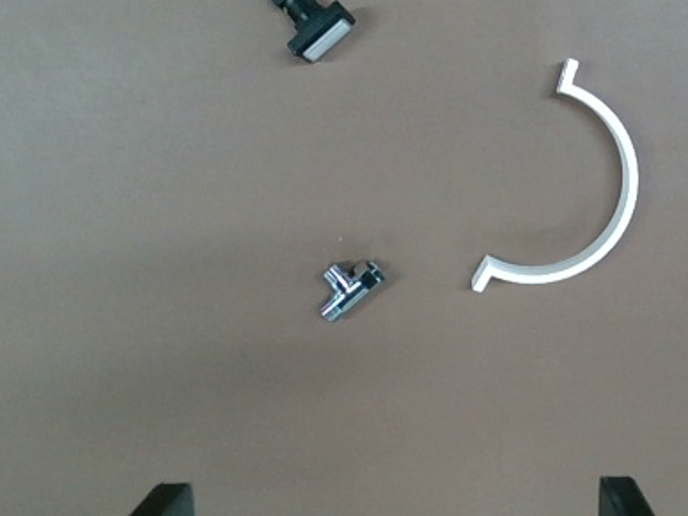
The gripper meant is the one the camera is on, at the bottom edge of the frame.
(1) Does the white curved strip seen at (527, 273) appear on the left or right relative to the tool tip?
Solution: right
